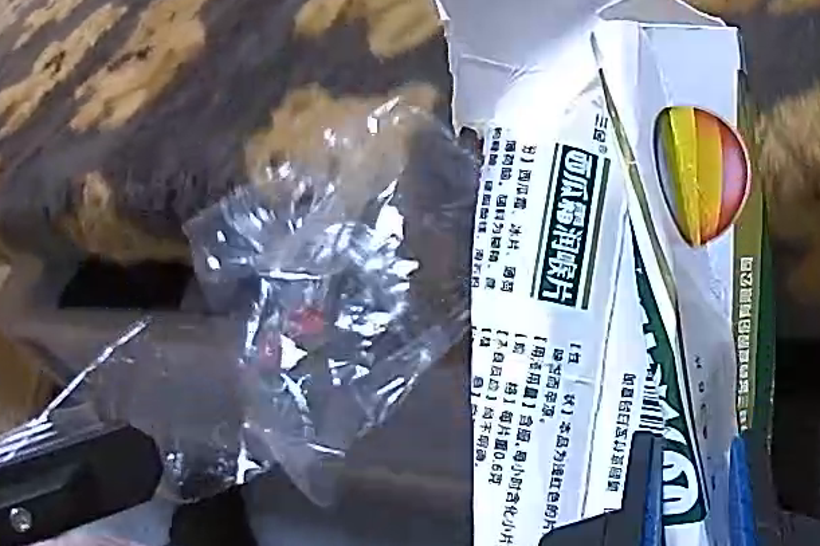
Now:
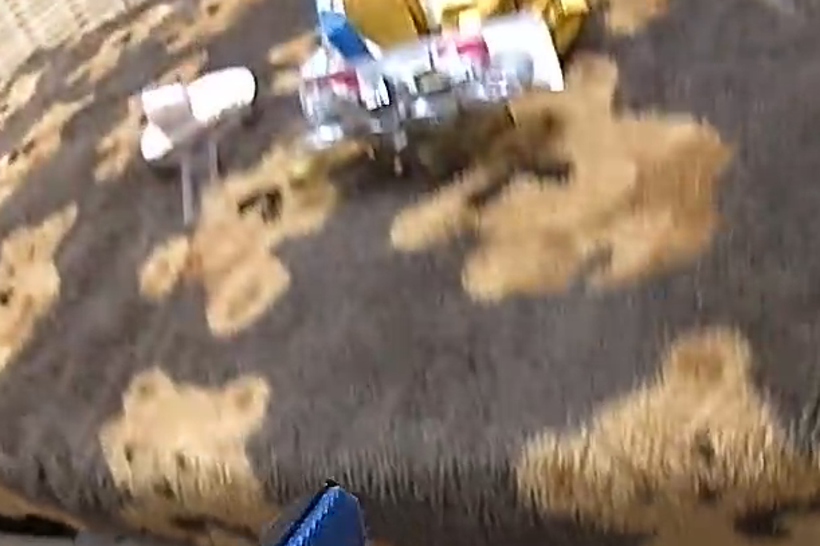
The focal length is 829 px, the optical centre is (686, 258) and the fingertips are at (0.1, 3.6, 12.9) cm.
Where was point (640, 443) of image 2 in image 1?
[817, 135]
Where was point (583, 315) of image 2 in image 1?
[763, 32]
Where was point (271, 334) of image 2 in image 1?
[437, 51]
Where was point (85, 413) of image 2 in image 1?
[229, 134]
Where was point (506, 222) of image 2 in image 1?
out of view
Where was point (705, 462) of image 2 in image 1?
out of view
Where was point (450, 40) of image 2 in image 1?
out of view
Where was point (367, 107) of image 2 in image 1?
out of view
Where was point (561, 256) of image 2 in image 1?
out of view
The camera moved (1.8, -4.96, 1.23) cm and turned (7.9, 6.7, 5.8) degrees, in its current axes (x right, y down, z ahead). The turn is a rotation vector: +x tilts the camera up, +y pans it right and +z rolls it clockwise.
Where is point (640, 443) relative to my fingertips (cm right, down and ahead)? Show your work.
In image 1: (817, 135)
Lens distortion: small
Without the rotation = (817, 135) rotated by (-7.9, -6.7, -5.8) degrees = (711, 243)
Parallax in y = 243 - 443 = -200 px
Pixels from centre = 243 - 258 = -15 px
Depth = (focal length × move down - pixels from centre × move ahead) / parallax = (829 × (-4.96) - (-15) × 1.23) / (-200) = (-4111.84 - (-18.45)) / (-200) = -4093.39 / (-200) = 20.5 cm
Right of the camera = (x - centre x) × depth / focal length = (640 - 686) × 20.5 / 829 = -1.1 cm
Down from the camera = (y - centre y) × depth / focal length = (443 - 258) × 20.5 / 829 = 4.6 cm
Offset = (right, down, depth) - fingertips = (-1.1, 4.6, 20.5) - (0.1, 3.6, 12.9) = (-1.2, 1.0, 7.6) cm
Between the fingers? no
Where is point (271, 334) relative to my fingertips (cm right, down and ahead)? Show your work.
In image 1: (437, 51)
Lens distortion: too large to triangulate
Depth ≈ 25.4 cm
Right of the camera ≈ -14.0 cm
Down from the camera ≈ 2.6 cm
Offset = (right, down, depth) - fingertips = (-14.0, 2.6, 25.4) - (0.1, 3.6, 12.9) = (-14.1, -1.0, 12.5) cm
Between the fingers? no
